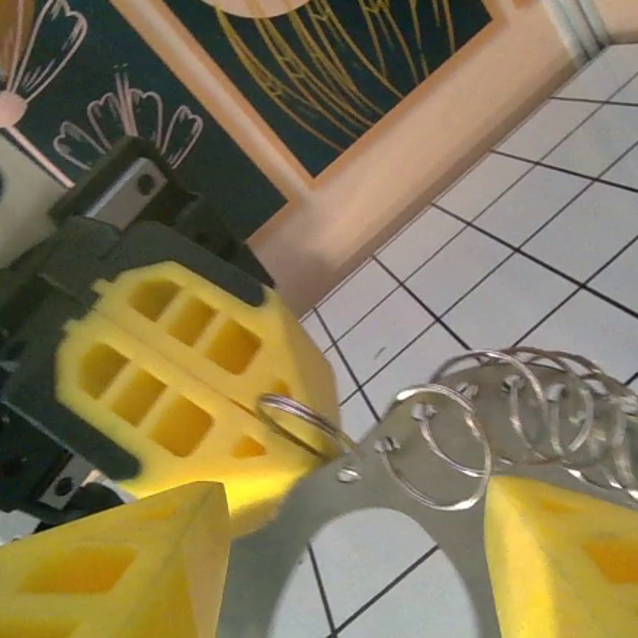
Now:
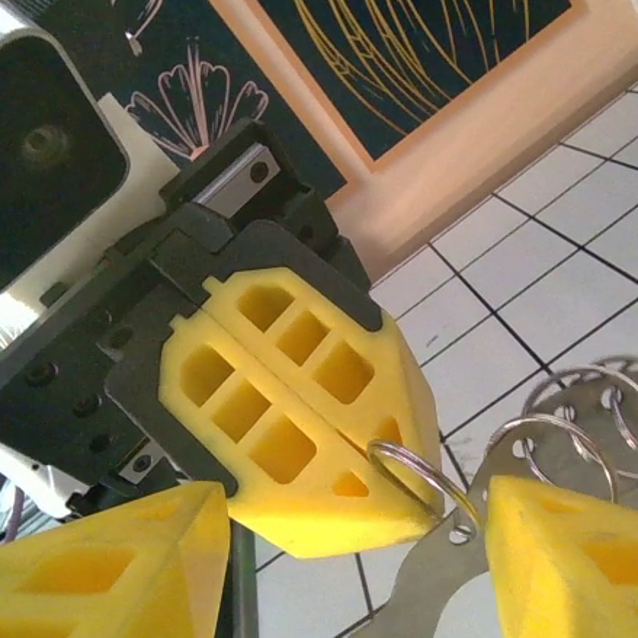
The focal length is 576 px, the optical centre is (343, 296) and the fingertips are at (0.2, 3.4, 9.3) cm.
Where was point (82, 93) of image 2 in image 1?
out of view
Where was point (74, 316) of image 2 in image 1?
out of view
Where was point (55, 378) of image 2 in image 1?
out of view
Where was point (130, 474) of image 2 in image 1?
[52, 499]
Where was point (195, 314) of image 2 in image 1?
[87, 315]
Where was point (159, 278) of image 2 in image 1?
[49, 288]
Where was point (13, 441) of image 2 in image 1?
out of view
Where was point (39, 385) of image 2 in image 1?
out of view
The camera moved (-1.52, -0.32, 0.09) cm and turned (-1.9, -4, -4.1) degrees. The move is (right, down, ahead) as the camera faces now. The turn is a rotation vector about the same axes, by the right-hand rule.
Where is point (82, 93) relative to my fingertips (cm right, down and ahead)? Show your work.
Same point in image 1: out of view, so can't triangulate
Estimated depth ~ 10.3 cm
Right of the camera = (x - centre x) * depth / focal length = (82 - 343) * 10.3 / 576 = -4.7 cm
Down from the camera = (y - centre y) * depth / focal length = (93 - 296) * 10.3 / 576 = -3.6 cm
From the fingertips = (right, down, depth) - fingertips = (-4.7, -3.6, 10.3) - (0.2, 3.4, 9.3) = (-4.9, -7.0, 1.0) cm
Between the fingers? no
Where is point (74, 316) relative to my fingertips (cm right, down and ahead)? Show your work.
Same point in image 1: out of view, so can't triangulate
Estimated depth ~ 13.3 cm
Right of the camera = (x - centre x) * depth / focal length = (74 - 343) * 13.3 / 576 = -6.2 cm
Down from the camera = (y - centre y) * depth / focal length = (316 - 296) * 13.3 / 576 = 0.5 cm
From the fingertips = (right, down, depth) - fingertips = (-6.2, 0.5, 13.3) - (0.2, 3.4, 9.3) = (-6.4, -2.9, 4.0) cm
Between the fingers? no
